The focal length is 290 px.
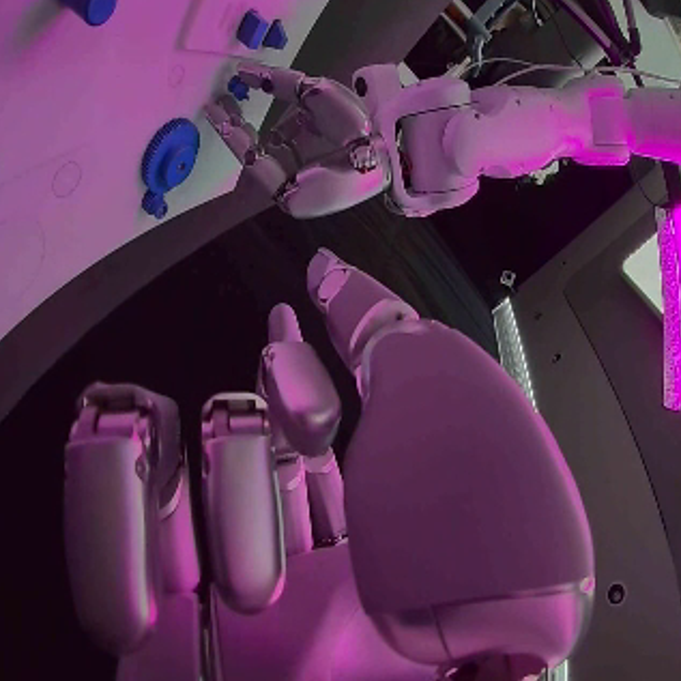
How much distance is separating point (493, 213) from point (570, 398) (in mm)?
1551

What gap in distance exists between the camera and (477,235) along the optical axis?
255.8 centimetres

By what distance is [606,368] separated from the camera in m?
1.37

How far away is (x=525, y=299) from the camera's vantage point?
2.48m

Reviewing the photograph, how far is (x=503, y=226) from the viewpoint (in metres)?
2.44

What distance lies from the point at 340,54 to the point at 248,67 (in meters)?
0.22

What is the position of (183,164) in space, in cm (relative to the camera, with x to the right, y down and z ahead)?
(-14.9, -13.6, 23.7)

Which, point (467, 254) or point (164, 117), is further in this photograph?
point (467, 254)

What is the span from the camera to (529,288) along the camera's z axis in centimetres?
250.2

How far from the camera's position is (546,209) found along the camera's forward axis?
87.70 inches

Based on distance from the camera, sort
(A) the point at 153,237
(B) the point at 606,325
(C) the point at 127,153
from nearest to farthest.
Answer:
(C) the point at 127,153
(A) the point at 153,237
(B) the point at 606,325

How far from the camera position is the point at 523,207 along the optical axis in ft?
7.54

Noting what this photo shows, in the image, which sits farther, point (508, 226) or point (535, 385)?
point (508, 226)

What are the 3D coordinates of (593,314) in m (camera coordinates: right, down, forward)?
(1.887, -0.202, 1.654)

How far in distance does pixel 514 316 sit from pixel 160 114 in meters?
2.96

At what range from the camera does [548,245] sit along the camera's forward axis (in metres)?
2.37

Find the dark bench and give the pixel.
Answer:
[65,342]

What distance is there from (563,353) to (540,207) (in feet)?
4.00
